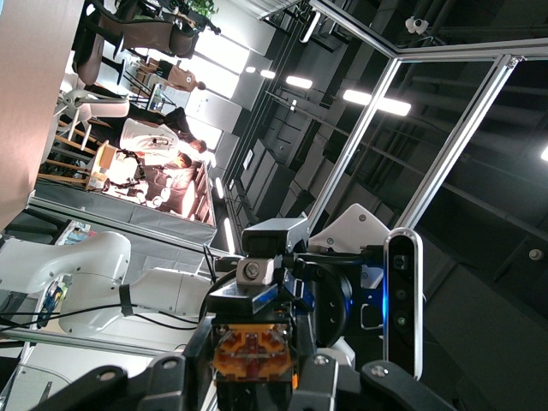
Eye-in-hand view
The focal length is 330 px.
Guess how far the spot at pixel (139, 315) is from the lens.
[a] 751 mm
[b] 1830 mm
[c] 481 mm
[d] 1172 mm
a
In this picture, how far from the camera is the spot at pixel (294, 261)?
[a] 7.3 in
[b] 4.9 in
a
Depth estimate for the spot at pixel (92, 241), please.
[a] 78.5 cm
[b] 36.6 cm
a
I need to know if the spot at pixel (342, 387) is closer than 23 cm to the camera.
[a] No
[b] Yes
b
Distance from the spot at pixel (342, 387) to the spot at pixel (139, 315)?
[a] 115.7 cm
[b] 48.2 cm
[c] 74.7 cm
c
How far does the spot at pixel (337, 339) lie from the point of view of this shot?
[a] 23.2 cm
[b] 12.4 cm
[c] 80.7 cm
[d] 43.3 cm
a
